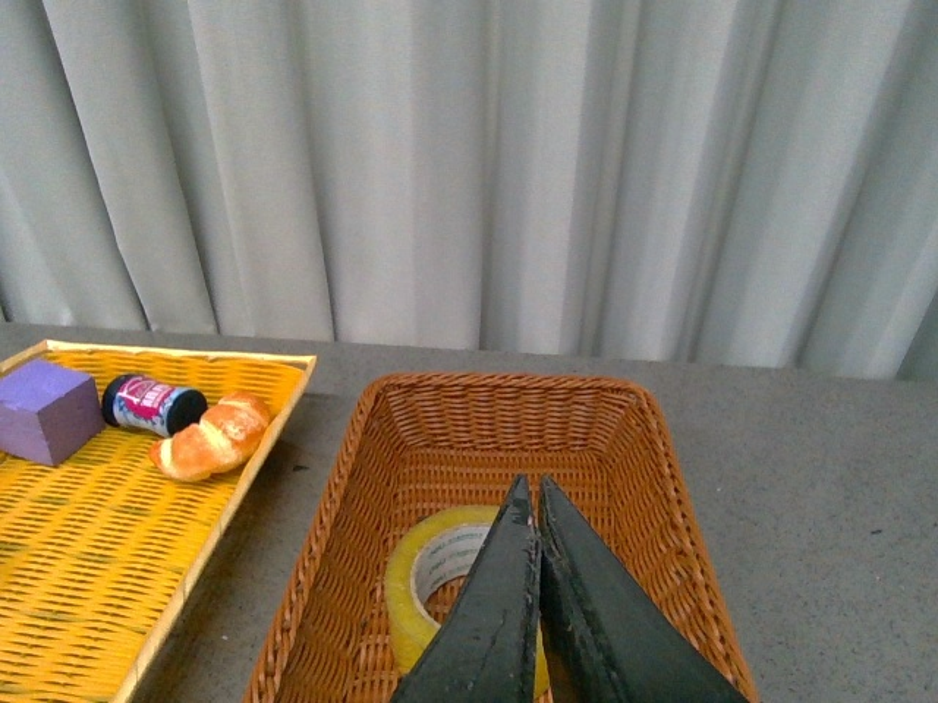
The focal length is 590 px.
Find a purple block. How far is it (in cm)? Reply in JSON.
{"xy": [50, 409], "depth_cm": 46.7}
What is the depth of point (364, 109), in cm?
55.4
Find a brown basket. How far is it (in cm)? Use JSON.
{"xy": [434, 443], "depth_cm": 50.9}
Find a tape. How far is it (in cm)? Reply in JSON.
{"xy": [437, 549], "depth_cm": 36.0}
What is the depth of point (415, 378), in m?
0.501
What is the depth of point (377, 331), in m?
0.688
